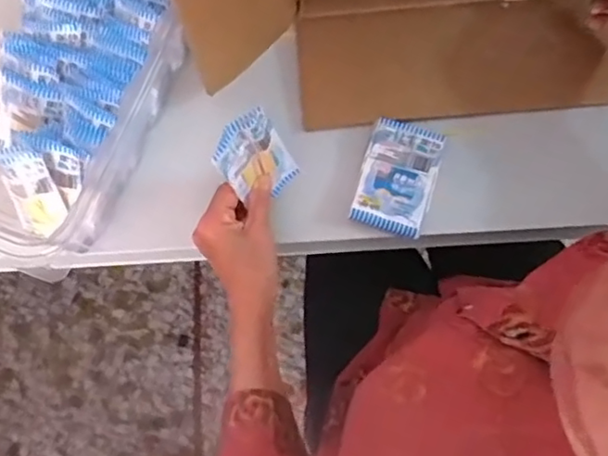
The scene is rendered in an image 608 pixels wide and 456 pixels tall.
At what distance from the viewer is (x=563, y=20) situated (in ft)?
2.10

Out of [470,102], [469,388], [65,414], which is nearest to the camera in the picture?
[469,388]

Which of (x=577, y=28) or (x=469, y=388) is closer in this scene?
(x=469, y=388)

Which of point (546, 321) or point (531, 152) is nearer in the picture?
point (546, 321)

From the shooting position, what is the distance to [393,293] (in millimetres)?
698

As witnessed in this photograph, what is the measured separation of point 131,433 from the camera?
1.18m

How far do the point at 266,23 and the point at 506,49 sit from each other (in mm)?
247

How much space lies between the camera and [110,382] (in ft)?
3.97

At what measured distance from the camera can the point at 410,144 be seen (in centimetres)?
60.1

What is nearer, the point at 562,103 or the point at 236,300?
the point at 236,300

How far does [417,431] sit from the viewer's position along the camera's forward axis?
30.2 cm

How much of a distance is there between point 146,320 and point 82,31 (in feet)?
2.55

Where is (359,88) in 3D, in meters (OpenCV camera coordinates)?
(0.055, -0.140, 0.621)

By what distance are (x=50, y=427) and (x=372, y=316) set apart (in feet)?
2.58

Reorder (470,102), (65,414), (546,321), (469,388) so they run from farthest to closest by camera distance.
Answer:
(65,414), (470,102), (546,321), (469,388)

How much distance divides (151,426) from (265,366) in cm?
78.9

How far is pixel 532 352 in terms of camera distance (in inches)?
13.05

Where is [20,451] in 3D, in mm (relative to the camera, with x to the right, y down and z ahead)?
(-548, 434, 1179)

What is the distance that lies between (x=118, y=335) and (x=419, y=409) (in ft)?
3.38

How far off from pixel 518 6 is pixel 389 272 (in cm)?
32.4

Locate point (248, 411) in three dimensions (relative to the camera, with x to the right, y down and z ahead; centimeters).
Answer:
(-4.2, 13.9, 46.8)

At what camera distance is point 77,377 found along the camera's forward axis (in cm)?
121.5

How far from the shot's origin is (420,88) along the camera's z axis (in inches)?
24.41
